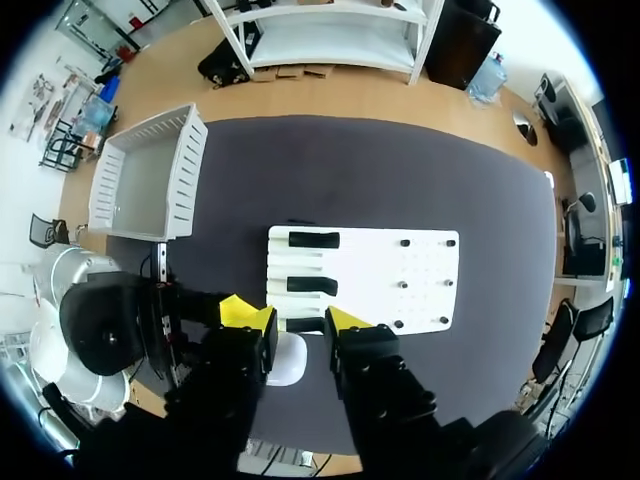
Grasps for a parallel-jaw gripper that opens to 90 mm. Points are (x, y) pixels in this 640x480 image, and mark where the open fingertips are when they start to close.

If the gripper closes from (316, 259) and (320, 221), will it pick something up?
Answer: Yes

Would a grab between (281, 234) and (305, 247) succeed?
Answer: No

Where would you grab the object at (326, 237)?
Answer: [[314, 255], [315, 225]]

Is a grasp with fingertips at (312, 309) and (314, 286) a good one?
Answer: No

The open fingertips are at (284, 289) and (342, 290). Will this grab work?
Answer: Yes

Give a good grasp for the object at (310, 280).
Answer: [[312, 298], [313, 268]]

